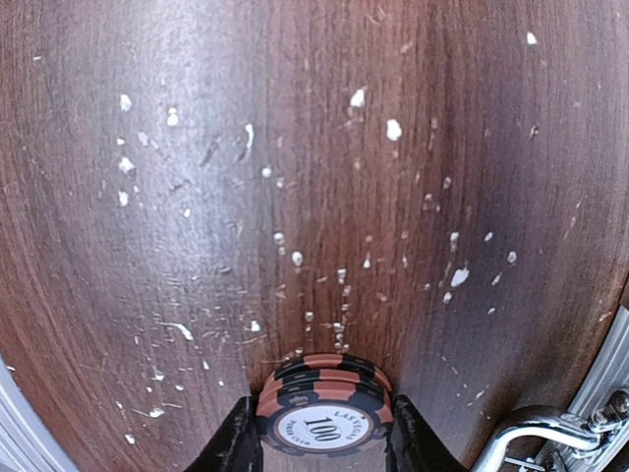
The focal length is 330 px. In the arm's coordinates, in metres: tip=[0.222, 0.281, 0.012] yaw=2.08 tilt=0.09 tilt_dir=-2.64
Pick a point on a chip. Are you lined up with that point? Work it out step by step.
Chip: pixel (317, 418)
Going straight down, the gripper lands at: (324, 412)
Offset right in the picture ~ -0.002 m
Offset up in the picture ~ 0.014 m
Picture right, in the arm's axes = (cos(yaw), sin(yaw)) = (cos(2.08), sin(2.08)) = (-0.487, 0.873)
Picture up, in the arm's axes = (-sin(yaw), cos(yaw)) = (-0.873, -0.487)
Move = offset right * picture right + offset up * picture up = -0.002 * (-0.487, 0.873) + 0.014 * (-0.873, -0.487) = (-0.011, -0.009) m
New position = tip + move = (0.222, 0.281) + (-0.011, -0.009) = (0.211, 0.272) m
Length of the move = sqrt((-0.011)**2 + (-0.009)**2) = 0.014 m
Lined up (within 0.02 m)? 0.014 < 0.02, so yes
